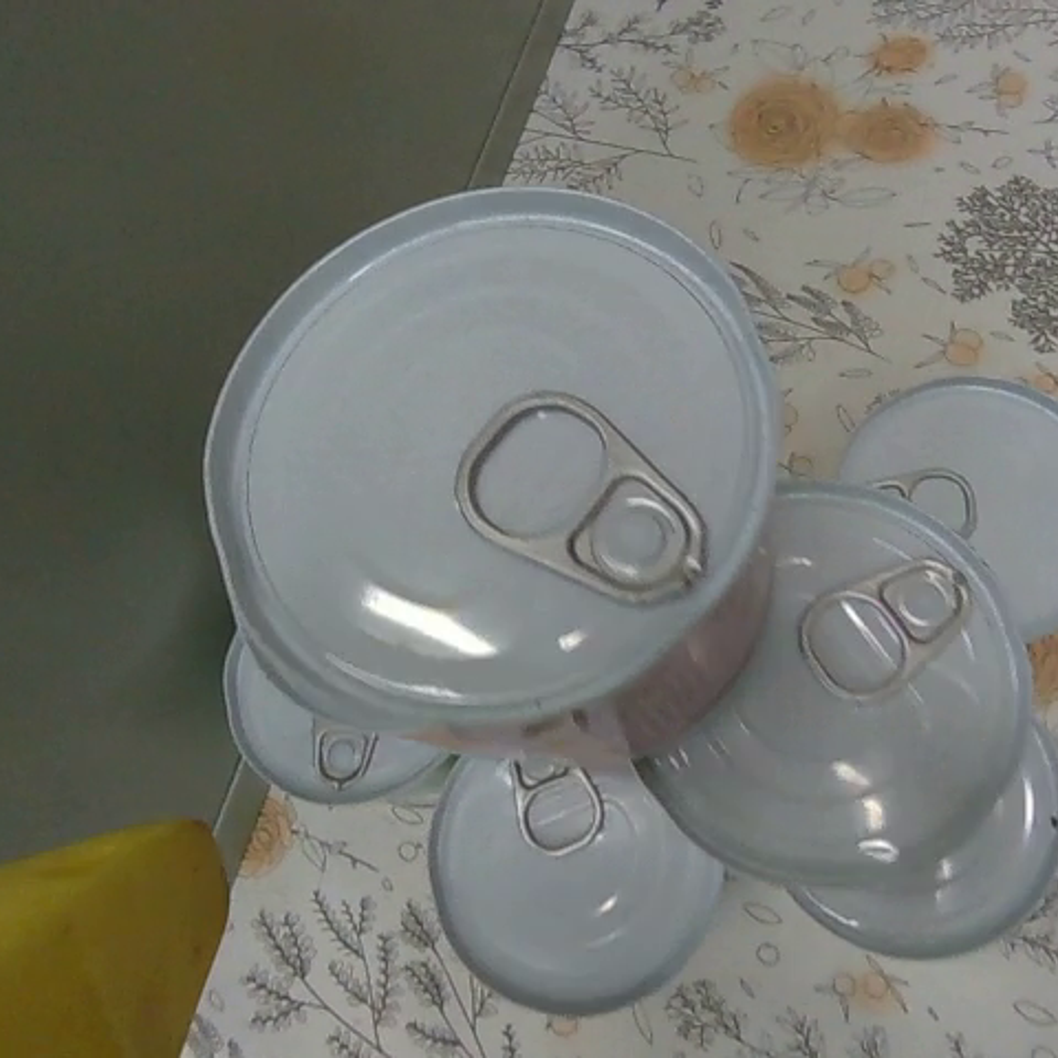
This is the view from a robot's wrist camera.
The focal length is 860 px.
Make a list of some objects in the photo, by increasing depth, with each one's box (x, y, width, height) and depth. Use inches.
silver tin can: [205, 187, 575, 576], 4.3 in
silver tin can: [637, 483, 395, 407], 6.1 in
silver tin can: [428, 758, 295, 258], 8.2 in
silver tin can: [223, 637, 229, 168], 9.0 in

